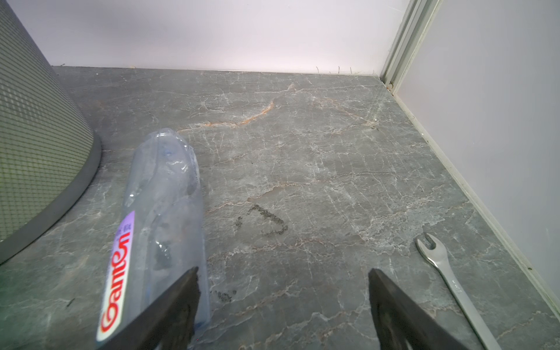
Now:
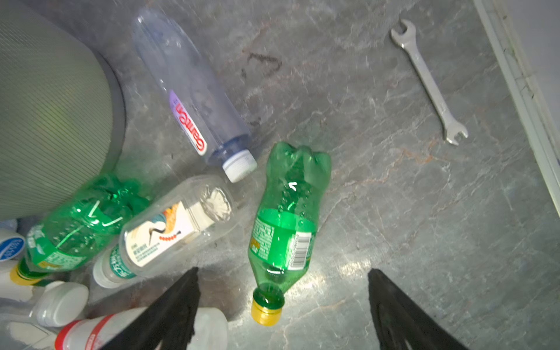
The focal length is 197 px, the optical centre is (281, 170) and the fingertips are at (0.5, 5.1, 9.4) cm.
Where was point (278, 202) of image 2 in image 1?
out of view
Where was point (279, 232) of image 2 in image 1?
out of view
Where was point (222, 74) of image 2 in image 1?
[214, 214]
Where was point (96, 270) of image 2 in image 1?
out of view
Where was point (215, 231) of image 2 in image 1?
out of view
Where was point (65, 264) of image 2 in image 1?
out of view
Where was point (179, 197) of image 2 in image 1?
out of view
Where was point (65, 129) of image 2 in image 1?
out of view
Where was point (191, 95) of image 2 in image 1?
[153, 228]
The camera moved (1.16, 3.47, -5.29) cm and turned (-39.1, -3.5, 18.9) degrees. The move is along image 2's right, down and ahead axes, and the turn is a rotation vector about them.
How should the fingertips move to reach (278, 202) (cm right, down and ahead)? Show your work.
Same point in image 1: out of view, so can't triangulate
Depth ≈ 17.4 cm
Right of the camera ≈ -0.3 cm
Down from the camera ≈ 2.6 cm
From the fingertips = (right, down, depth) − fingertips = (-0.3, 2.6, 17.4) − (0.5, 5.1, 9.4) = (-0.8, -2.5, 8.0) cm
Would closing now pinch that exact spot? no
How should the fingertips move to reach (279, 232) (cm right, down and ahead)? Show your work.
Same point in image 1: out of view, so can't triangulate
Depth ≈ 16.8 cm
Right of the camera ≈ -0.1 cm
Down from the camera ≈ 4.9 cm
From the fingertips = (right, down, depth) − fingertips = (-0.1, 4.9, 16.8) − (0.5, 5.1, 9.4) = (-0.6, -0.2, 7.4) cm
Would closing now pinch that exact spot? no
